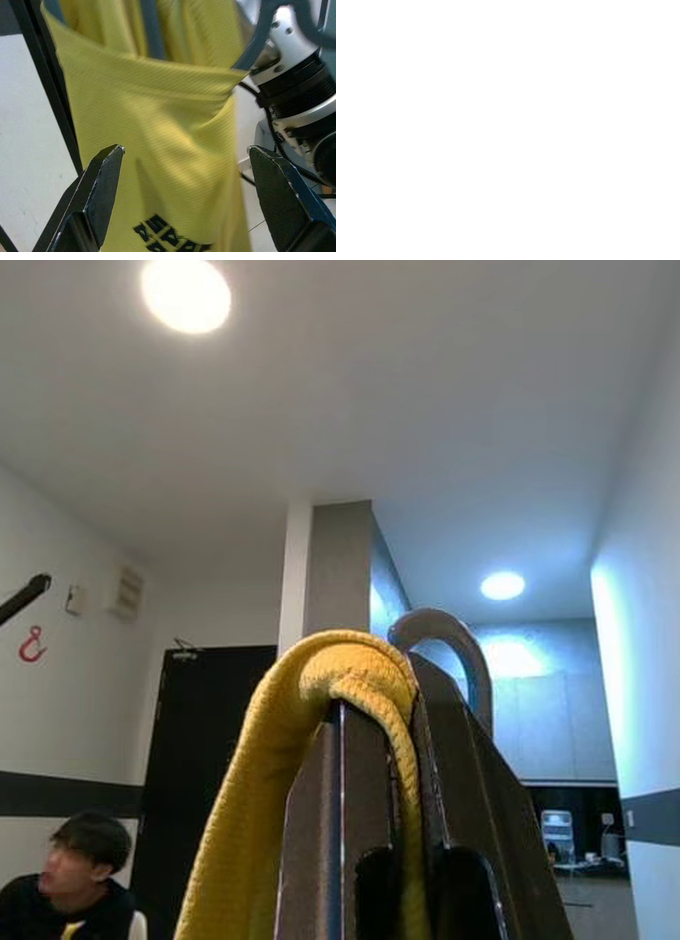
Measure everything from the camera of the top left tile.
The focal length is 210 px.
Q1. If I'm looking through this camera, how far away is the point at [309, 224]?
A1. About 0.07m

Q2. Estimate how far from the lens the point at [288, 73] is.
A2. About 0.19m

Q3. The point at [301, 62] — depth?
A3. About 0.18m

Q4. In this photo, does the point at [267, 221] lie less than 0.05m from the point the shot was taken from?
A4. No

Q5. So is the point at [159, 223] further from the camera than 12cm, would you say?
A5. Yes

